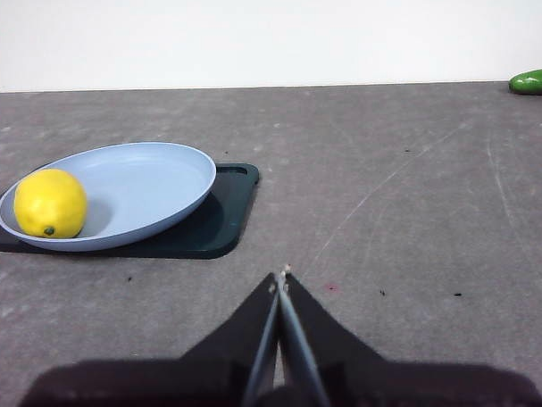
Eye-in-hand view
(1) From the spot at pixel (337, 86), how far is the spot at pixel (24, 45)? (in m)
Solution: My estimate is 0.60 m.
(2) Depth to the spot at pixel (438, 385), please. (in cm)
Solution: The depth is 5 cm.
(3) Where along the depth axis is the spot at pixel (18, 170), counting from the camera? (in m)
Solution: Estimated at 0.51 m.
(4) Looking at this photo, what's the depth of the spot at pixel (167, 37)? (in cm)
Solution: Its depth is about 74 cm.
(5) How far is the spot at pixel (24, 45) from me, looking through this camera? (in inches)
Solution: Somewhere near 31 in.
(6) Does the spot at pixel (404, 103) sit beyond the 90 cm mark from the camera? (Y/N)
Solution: N
